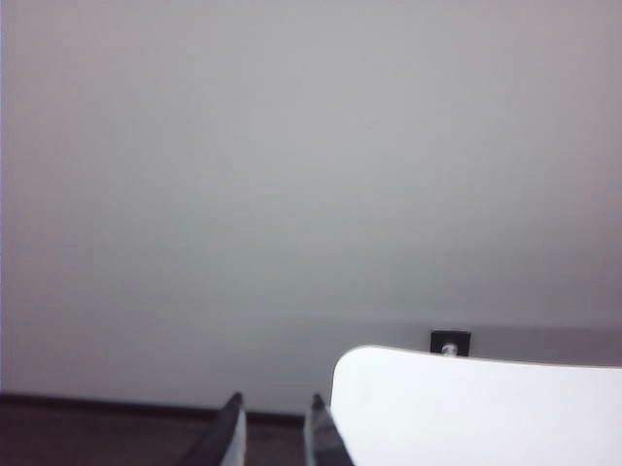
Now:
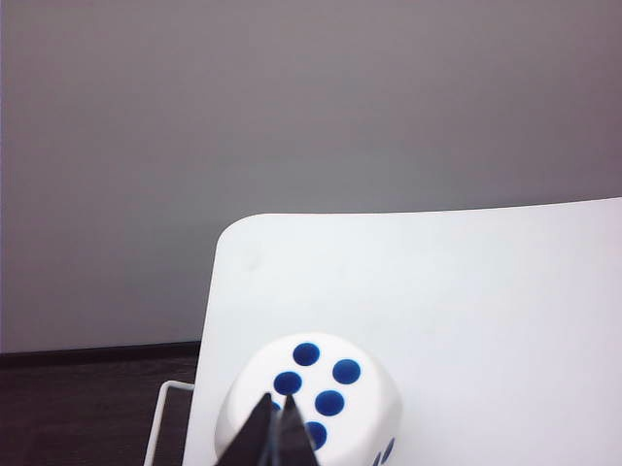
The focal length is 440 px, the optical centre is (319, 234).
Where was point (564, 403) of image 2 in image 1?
out of view
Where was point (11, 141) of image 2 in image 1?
[171, 245]
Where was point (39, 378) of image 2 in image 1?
[154, 430]
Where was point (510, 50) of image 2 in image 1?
[601, 200]
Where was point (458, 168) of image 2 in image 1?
[548, 293]
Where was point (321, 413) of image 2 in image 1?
out of view
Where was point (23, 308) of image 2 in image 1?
[153, 370]
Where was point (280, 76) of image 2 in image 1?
[387, 211]
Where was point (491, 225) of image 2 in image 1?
[571, 389]
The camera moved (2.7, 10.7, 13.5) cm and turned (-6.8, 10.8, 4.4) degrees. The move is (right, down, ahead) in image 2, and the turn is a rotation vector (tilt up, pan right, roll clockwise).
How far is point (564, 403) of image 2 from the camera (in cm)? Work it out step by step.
Same point in image 1: out of view, so can't triangulate
Estimated depth ≈ 30.3 cm
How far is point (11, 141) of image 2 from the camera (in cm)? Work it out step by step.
Same point in image 1: (171, 245)
Lens distortion: small
With the camera's turn undone = (171, 245) rotated by (6.8, -10.8, -4.4) degrees = (70, 207)
Disparity in y = 207 − 141 = 66 px
Pixels from centre = 207 − 234 = -27 px
Depth = (focal length × move down − pixels from centre × move ahead) ÷ disparity = (440 × 10.7 − (-27) × 13.5) ÷ 66 = (4708 − (-364.5)) ÷ 66 = 5072.5 ÷ 66 = 76.9 cm
